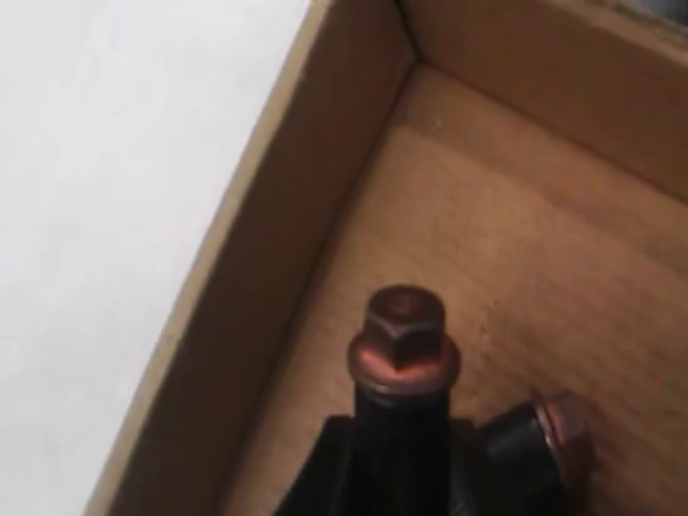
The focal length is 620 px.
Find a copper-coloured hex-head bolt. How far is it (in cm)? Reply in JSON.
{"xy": [404, 355], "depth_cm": 9.0}
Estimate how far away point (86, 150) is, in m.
0.203
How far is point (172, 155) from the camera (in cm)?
19.4
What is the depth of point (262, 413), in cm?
16.6
